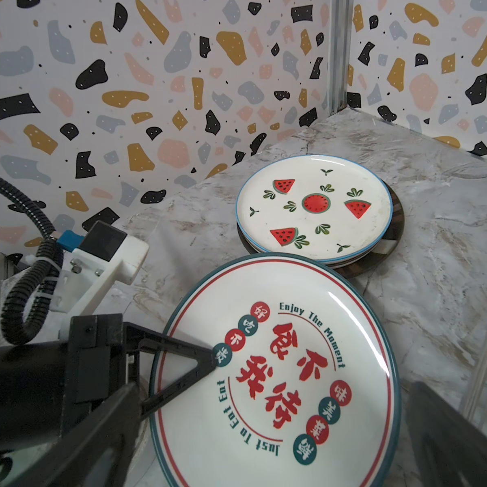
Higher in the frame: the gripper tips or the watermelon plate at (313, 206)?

The watermelon plate at (313, 206)

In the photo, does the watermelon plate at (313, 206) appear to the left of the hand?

No

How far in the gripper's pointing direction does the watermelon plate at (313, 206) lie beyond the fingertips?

Approx. 11.6 in

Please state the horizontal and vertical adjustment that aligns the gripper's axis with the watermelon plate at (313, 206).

2.3 in right, 1.6 in down

